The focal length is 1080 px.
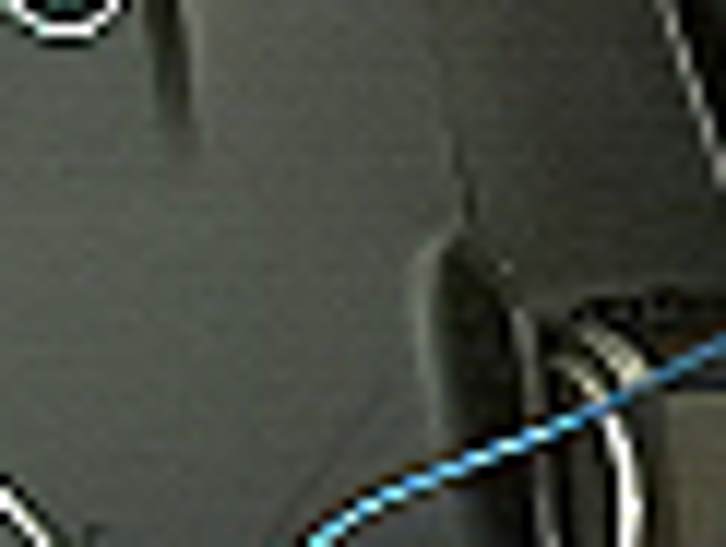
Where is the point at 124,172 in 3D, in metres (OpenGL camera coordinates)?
(-0.098, 0.044, -0.487)

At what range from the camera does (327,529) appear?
1.539 feet

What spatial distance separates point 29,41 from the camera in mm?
484

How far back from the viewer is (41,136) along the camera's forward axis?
48.2 cm

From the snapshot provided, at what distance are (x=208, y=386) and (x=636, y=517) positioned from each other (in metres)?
0.18

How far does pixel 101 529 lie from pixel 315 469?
8.3 centimetres

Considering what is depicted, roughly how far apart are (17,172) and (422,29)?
0.20m

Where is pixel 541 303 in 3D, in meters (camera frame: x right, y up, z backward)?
(0.092, -0.016, -0.554)

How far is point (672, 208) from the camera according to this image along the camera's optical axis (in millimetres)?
601

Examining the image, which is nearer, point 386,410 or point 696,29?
point 386,410

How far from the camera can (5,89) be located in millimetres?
479

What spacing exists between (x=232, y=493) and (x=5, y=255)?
13.1cm

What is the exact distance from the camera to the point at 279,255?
49.3cm

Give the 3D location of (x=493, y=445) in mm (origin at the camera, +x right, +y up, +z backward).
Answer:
(58, -75, -476)

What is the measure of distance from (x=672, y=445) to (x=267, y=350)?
0.18 metres

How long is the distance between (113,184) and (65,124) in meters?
0.03

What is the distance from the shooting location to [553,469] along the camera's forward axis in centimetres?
45.7

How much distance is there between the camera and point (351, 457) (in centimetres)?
48.0

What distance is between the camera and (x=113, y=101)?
19.33 inches
